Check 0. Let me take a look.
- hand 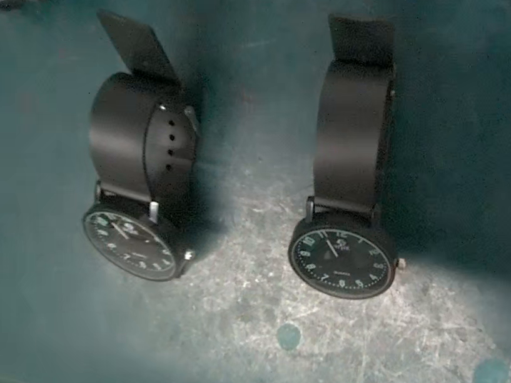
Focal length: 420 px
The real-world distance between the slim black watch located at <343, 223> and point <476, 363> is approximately 84 mm.
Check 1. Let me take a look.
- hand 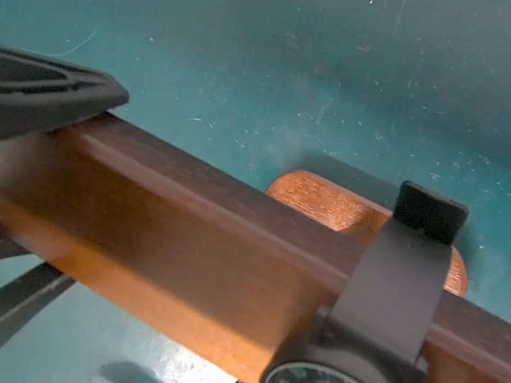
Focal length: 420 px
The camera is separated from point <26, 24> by 355 mm.
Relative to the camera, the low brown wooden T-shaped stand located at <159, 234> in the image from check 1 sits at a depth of 121 mm.
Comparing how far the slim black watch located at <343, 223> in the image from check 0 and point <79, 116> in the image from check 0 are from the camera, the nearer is the slim black watch located at <343, 223> in the image from check 0.
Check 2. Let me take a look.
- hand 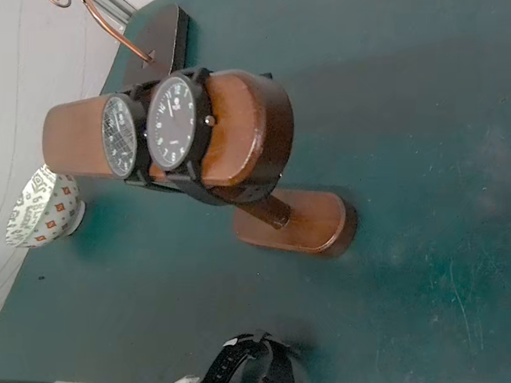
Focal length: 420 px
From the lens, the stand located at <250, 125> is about 176 mm away.
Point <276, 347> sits 291 mm from the camera.
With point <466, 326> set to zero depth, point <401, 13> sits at 144 mm.
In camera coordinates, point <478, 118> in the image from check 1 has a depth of 233 mm.
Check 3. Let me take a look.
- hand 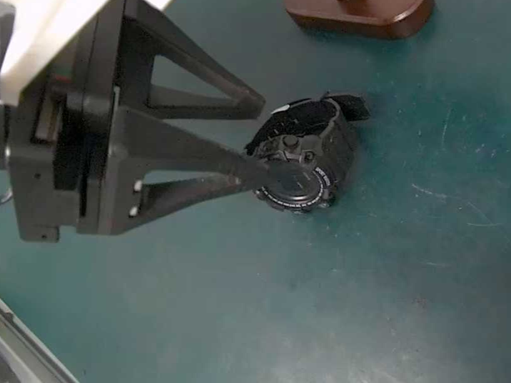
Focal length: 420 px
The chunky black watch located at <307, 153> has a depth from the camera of 244 mm.
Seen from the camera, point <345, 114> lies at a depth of 260 mm.
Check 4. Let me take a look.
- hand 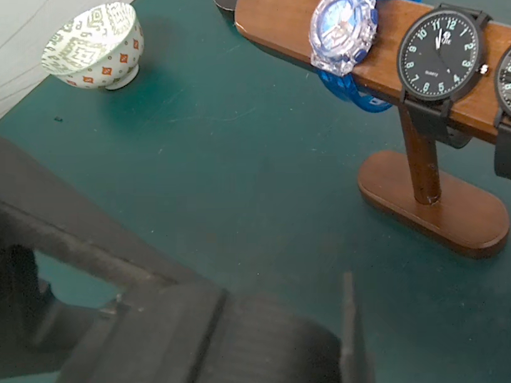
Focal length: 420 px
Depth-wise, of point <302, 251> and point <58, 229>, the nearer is point <58, 229>.
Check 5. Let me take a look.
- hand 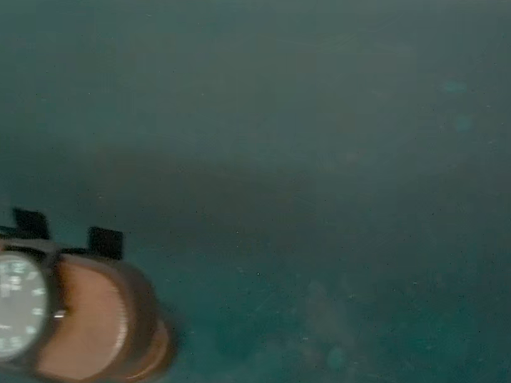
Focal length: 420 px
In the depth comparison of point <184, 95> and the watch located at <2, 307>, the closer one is the watch located at <2, 307>.
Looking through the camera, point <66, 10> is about 598 mm away.
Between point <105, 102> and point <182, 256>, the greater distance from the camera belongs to point <105, 102>.
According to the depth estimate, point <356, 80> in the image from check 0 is 134 mm from the camera.
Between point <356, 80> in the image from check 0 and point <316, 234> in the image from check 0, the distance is 52 mm.
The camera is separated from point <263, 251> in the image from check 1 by 103 mm.
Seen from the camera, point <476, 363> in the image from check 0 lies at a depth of 158 mm.
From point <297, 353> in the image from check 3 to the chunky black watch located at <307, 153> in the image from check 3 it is 107 mm.
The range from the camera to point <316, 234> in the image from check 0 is 149 mm.
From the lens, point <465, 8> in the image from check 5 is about 423 mm away.
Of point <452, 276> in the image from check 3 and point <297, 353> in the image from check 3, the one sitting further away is point <297, 353> in the image from check 3.
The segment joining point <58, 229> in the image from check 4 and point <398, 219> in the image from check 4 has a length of 263 mm.
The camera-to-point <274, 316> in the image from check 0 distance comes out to 190 mm.
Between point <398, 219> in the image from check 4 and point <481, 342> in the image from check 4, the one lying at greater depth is point <398, 219> in the image from check 4.
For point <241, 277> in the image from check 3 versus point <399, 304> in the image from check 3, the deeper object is point <241, 277> in the image from check 3.
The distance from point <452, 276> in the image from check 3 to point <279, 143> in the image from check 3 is 123 mm.
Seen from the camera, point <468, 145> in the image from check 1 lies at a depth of 234 mm.
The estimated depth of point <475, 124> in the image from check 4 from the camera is 167 mm.
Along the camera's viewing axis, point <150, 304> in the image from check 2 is 462 mm out.
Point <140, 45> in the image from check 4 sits 548 mm from the camera.
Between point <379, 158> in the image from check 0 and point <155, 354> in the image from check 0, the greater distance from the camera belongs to point <155, 354> in the image from check 0.
